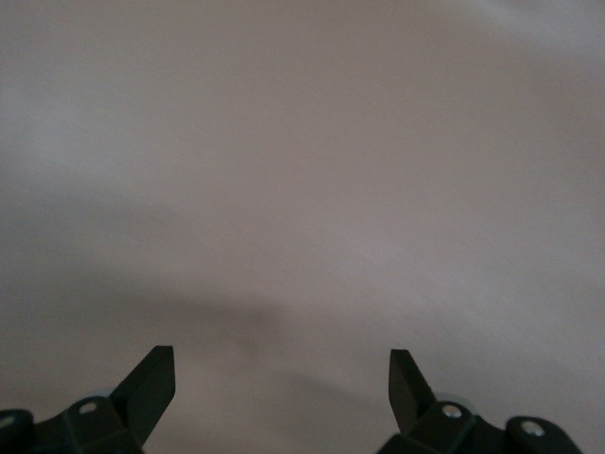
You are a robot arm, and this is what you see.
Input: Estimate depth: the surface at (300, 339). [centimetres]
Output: about 24.4 cm
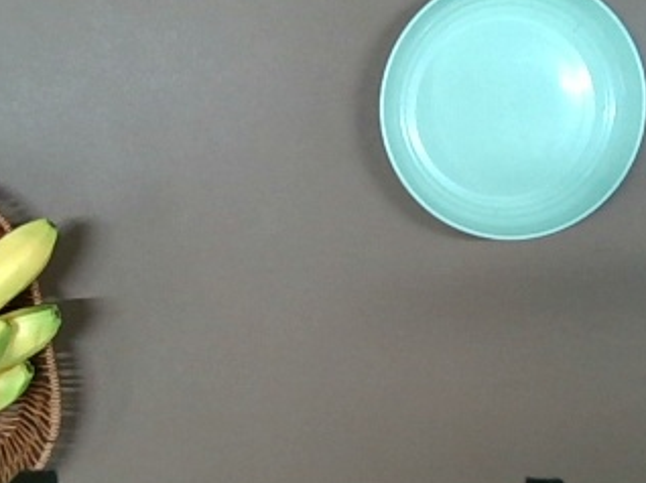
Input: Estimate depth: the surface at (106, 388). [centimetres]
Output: about 64.4 cm
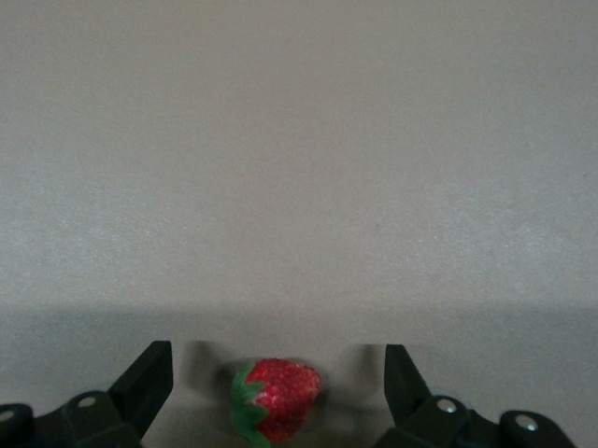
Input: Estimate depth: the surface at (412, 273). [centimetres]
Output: about 15.9 cm
